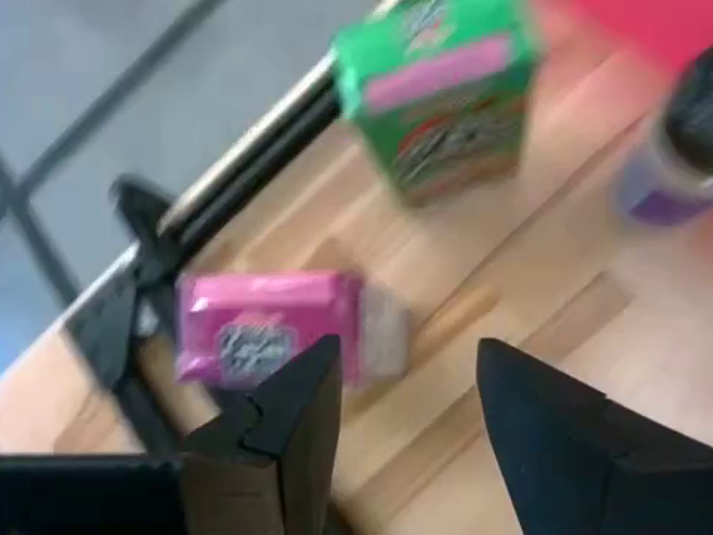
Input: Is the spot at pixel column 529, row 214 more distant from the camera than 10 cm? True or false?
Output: true
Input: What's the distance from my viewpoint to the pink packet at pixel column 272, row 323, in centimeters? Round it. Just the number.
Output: 17
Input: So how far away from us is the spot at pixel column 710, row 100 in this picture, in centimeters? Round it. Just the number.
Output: 16
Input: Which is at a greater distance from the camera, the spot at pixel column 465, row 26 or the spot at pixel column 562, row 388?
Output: spot at pixel column 465, row 26
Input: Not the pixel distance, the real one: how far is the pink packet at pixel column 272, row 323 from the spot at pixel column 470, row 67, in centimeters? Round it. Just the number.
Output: 12
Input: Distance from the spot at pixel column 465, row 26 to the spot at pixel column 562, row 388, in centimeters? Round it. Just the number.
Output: 15
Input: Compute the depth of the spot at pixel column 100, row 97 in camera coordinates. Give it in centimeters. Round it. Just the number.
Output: 146
